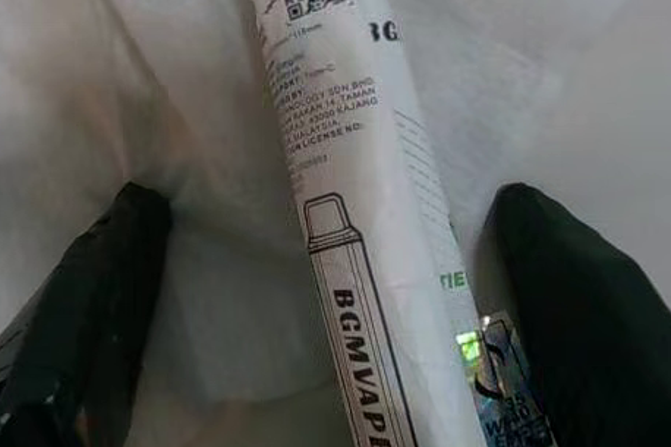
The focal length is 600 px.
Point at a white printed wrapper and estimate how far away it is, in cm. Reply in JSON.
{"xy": [381, 242], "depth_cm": 7.6}
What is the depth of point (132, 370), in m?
0.08
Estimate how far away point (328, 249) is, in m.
0.08
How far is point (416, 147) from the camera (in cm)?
8.4
